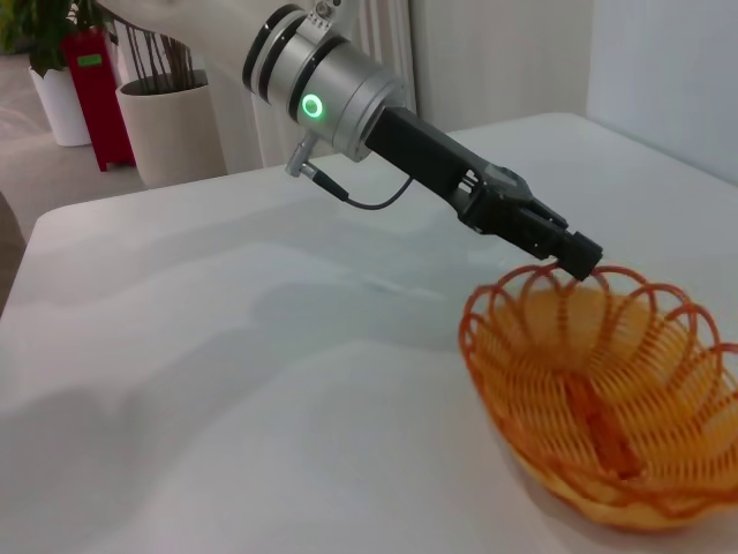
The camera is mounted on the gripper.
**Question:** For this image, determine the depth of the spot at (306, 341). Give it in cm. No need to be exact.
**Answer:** 46 cm

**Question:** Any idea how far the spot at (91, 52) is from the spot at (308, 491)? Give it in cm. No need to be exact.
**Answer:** 259 cm

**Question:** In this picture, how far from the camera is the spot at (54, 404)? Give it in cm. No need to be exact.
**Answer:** 43 cm

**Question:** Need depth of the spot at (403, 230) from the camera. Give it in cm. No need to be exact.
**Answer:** 60 cm

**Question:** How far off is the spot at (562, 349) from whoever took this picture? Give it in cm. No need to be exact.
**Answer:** 41 cm

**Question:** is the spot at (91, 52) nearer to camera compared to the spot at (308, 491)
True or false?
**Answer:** false

